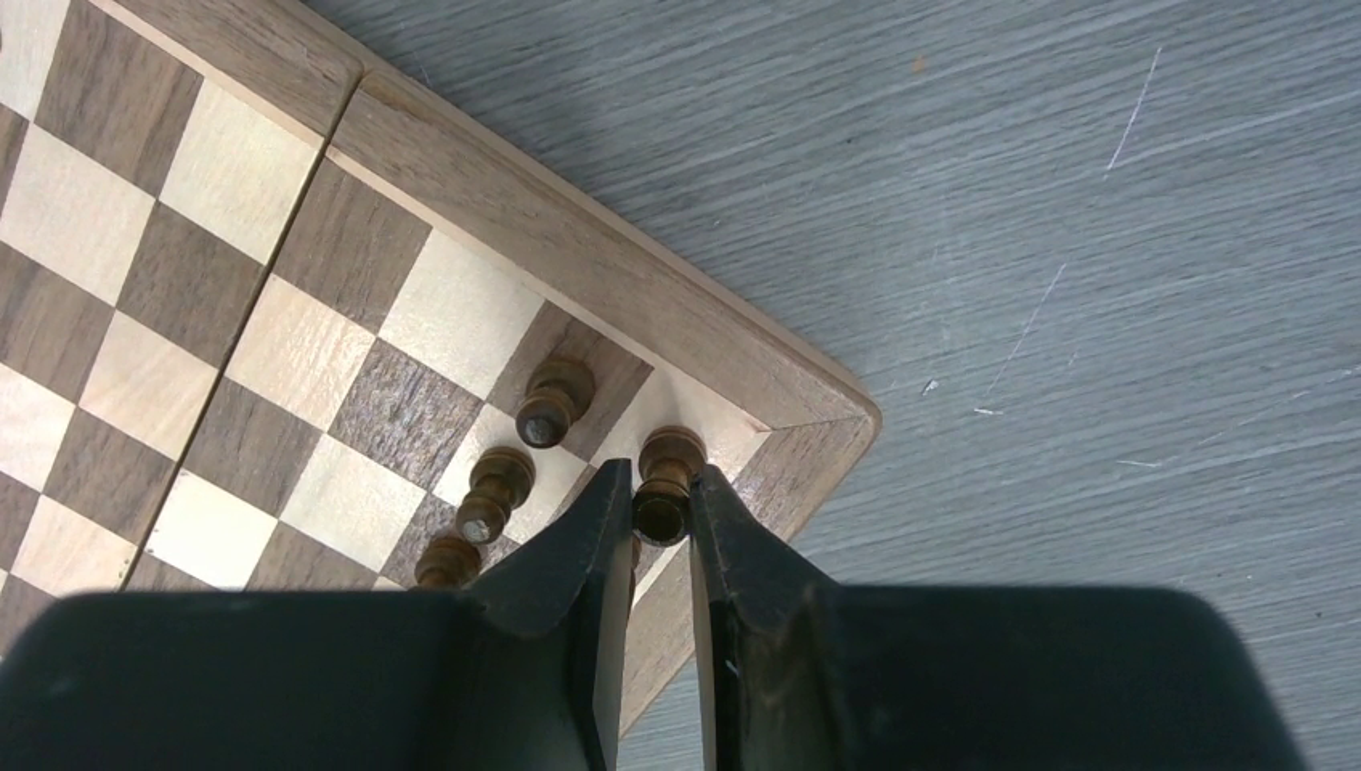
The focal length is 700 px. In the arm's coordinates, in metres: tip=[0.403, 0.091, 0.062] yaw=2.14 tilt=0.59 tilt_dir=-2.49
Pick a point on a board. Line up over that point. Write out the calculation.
Board: pixel (281, 416)
Going straight down, the gripper lands at: (662, 449)
Error right in the picture ≈ -0.097 m
Error up in the picture ≈ 0.005 m
Picture right, in the arm's axes = (cos(yaw), sin(yaw)) = (cos(2.14), sin(2.14)) = (-0.539, 0.842)
Picture up, in the arm's axes = (-sin(yaw), cos(yaw)) = (-0.842, -0.539)
Move = error right × picture right + error up × picture up = -0.097 × (-0.539, 0.842) + 0.005 × (-0.842, -0.539) = (0.048, -0.084) m
Goal = tip + move = (0.403, 0.091) + (0.048, -0.084) = (0.451, 0.007) m
Distance to move = √(0.048² + (-0.084)²) = 0.097 m
Already lined up (within 0.02 m)? 0.097 ≥ 0.02, so no
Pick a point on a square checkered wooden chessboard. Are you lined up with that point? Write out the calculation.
Square checkered wooden chessboard: pixel (153, 175)
Going straight down, the gripper lands at: (662, 449)
Error right in the picture ≈ -0.115 m
Error up in the picture ≈ 0.063 m
Picture right, in the arm's axes = (cos(yaw), sin(yaw)) = (cos(2.14), sin(2.14)) = (-0.539, 0.842)
Picture up, in the arm's axes = (-sin(yaw), cos(yaw)) = (-0.842, -0.539)
Move = error right × picture right + error up × picture up = -0.115 × (-0.539, 0.842) + 0.063 × (-0.842, -0.539) = (0.009, -0.131) m
Goal = tip + move = (0.403, 0.091) + (0.009, -0.131) = (0.412, -0.040) m
Distance to move = √(0.009² + (-0.131)²) = 0.131 m
Lined up (within 0.02 m)? 0.131 ≥ 0.02, so no
